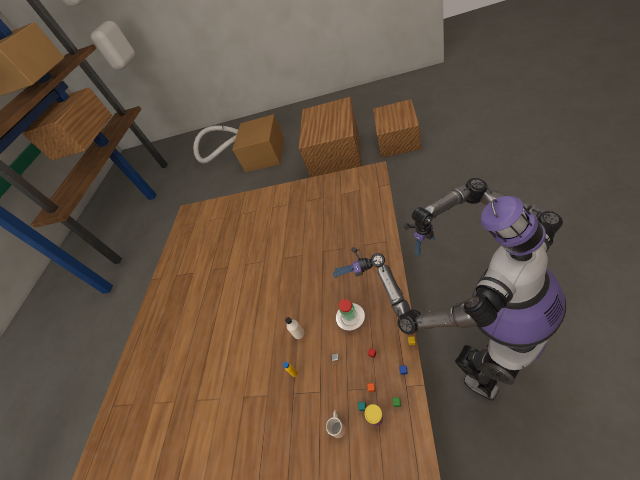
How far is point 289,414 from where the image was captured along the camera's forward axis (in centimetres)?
165.5

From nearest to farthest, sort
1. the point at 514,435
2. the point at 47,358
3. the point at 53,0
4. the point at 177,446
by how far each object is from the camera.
the point at 177,446 → the point at 514,435 → the point at 47,358 → the point at 53,0

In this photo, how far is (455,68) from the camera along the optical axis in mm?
4627

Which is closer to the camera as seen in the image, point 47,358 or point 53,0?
point 47,358

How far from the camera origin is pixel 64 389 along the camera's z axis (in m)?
3.116

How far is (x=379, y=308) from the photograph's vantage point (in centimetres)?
187.1

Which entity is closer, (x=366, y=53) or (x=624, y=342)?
(x=624, y=342)

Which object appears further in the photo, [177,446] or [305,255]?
[305,255]

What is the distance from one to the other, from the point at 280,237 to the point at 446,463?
1745 mm

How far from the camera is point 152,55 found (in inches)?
189.67

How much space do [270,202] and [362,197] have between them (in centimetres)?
75.5

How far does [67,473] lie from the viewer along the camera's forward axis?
2608 millimetres

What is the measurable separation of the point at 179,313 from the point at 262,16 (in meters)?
4.047

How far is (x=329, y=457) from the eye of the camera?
4.900 ft

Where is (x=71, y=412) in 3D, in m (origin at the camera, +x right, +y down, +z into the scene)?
(-2.165, 1.503, 2.940)

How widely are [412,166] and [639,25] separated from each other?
3385 millimetres

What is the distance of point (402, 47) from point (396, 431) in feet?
15.796

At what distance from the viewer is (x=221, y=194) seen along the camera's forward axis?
4342 millimetres

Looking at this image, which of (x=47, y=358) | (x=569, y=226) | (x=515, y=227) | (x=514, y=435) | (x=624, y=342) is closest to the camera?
(x=515, y=227)

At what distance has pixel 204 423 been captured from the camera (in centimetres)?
174.7

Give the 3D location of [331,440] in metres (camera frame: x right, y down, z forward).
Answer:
(0.052, 0.911, 1.533)

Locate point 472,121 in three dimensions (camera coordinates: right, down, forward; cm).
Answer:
(173.4, -134.7, 383.6)

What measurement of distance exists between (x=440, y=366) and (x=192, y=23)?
5.021 m
